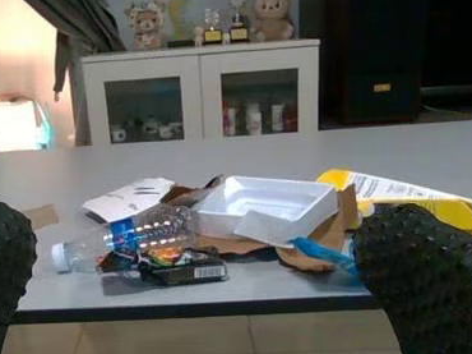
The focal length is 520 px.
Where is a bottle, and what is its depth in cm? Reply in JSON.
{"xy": [166, 228], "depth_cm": 51.7}
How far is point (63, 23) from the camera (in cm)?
173.5
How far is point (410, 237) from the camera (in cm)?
8.8
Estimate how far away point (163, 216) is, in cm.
53.1
